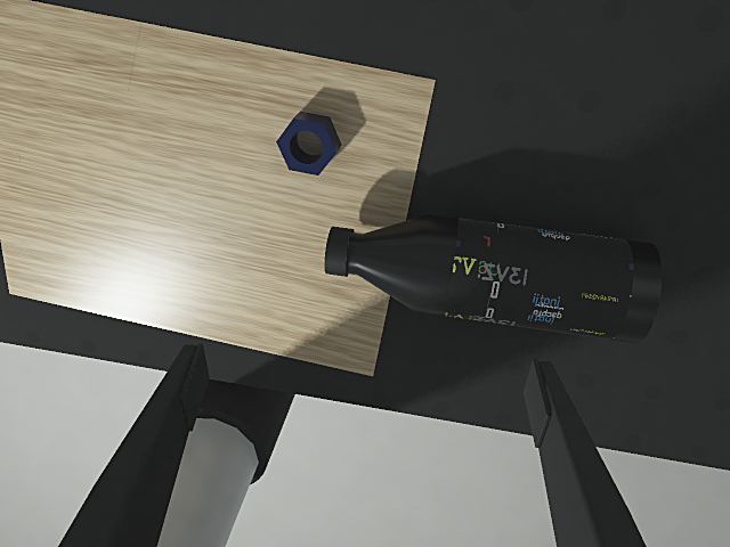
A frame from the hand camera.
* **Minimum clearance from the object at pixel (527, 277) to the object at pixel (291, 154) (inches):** 1.3
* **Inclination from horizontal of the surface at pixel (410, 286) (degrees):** 25
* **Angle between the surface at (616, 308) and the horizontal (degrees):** 8
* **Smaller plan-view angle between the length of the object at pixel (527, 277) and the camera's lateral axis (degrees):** 4
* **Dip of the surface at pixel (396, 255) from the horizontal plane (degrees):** 40
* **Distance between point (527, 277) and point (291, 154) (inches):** 6.1
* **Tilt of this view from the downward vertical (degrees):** 30
